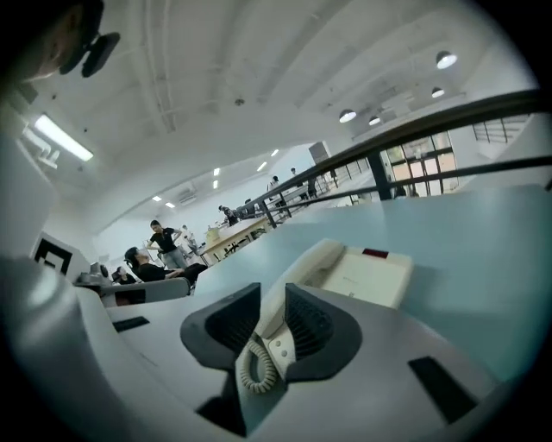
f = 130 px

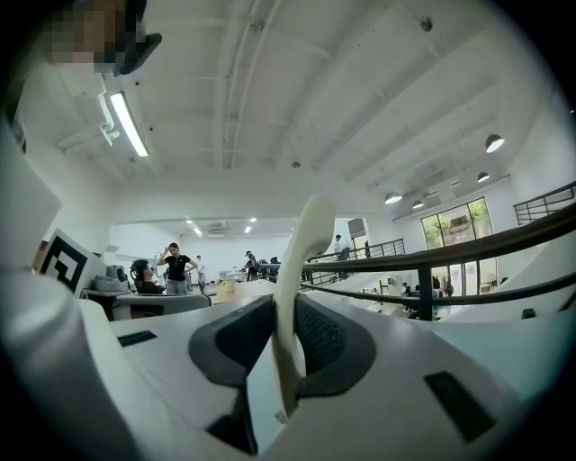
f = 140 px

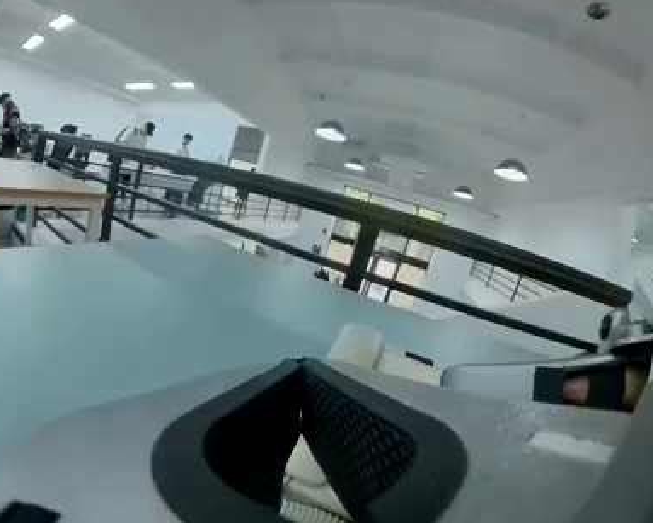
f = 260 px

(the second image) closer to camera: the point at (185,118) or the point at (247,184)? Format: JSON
{"answer": "point at (185,118)"}

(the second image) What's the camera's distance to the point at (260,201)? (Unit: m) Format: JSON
{"answer_m": 3.46}

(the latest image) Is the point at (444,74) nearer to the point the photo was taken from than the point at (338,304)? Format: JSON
{"answer": false}

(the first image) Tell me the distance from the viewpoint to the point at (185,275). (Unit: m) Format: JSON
{"answer_m": 1.45}

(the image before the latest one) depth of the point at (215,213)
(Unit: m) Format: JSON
{"answer_m": 2.99}

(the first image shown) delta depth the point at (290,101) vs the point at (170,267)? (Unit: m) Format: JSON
{"answer_m": 1.33}

